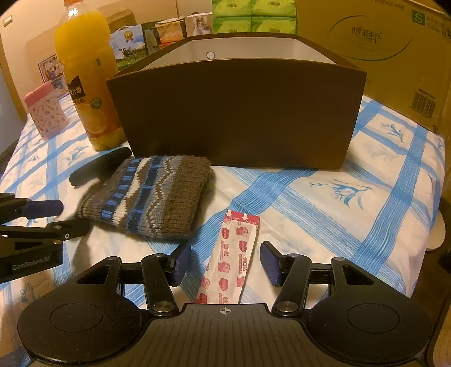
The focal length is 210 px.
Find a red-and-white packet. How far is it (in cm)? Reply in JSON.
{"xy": [223, 281], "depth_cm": 14.7}
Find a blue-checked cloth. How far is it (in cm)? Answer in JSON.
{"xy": [371, 212], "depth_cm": 16.7}
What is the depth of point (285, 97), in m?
0.16
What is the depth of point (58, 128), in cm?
38.1
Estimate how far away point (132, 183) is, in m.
0.20
